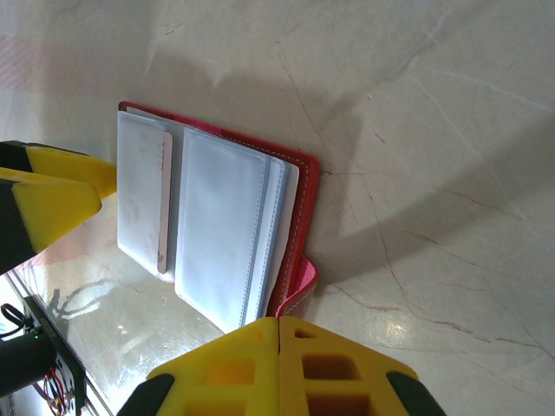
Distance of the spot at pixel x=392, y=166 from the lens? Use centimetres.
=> 11.5
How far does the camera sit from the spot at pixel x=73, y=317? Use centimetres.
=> 37.4
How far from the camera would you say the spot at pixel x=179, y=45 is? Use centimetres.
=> 18.2
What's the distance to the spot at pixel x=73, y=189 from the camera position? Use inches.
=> 6.8
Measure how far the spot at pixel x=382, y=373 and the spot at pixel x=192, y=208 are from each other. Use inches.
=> 5.2
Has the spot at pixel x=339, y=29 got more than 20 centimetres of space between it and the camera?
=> No
